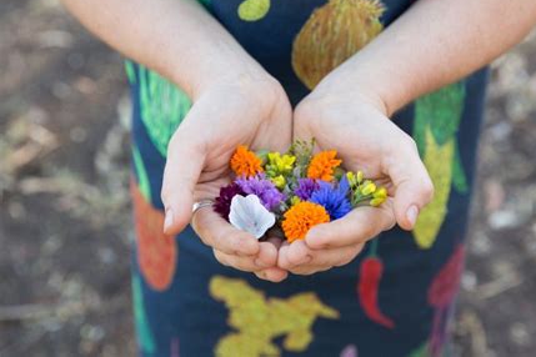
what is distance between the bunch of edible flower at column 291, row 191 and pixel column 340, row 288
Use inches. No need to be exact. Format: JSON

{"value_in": 5}

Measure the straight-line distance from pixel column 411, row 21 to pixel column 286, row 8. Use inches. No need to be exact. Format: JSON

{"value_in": 3}

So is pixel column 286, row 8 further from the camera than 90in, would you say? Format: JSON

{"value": false}

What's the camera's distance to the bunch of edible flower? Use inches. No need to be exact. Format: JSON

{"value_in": 37}

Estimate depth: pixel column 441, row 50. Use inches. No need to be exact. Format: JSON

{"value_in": 37}

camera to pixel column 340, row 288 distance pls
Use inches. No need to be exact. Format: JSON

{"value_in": 41}

